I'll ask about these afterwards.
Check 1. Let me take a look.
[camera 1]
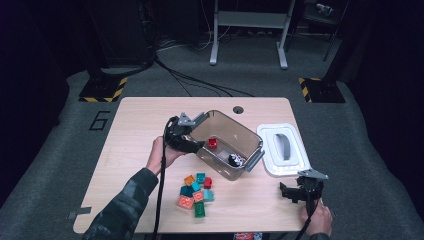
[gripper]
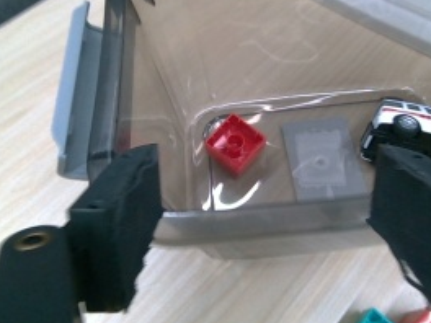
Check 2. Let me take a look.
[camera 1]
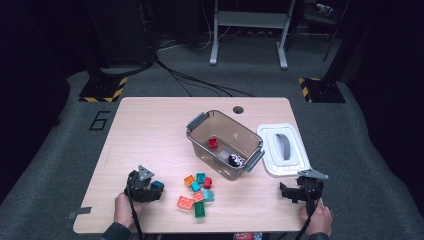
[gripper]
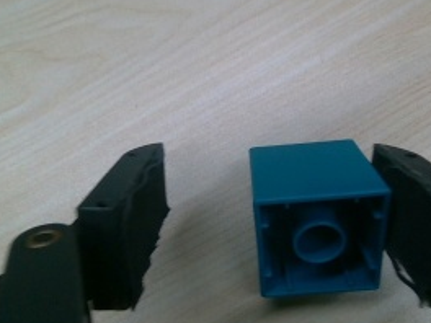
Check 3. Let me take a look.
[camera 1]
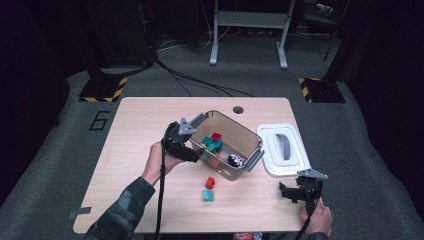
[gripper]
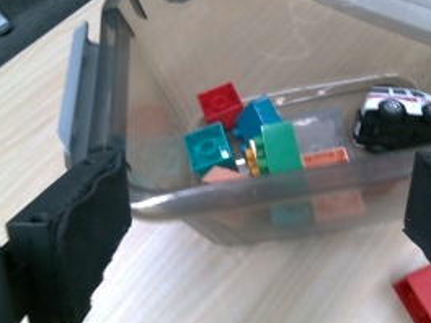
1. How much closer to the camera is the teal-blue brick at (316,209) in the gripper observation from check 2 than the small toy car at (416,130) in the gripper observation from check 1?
14.9 centimetres.
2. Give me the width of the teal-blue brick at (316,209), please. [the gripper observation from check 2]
Approximately 2.8 centimetres.
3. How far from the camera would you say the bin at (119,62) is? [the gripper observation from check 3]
Approximately 19.0 centimetres.
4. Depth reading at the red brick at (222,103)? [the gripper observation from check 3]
Approximately 29.3 centimetres.
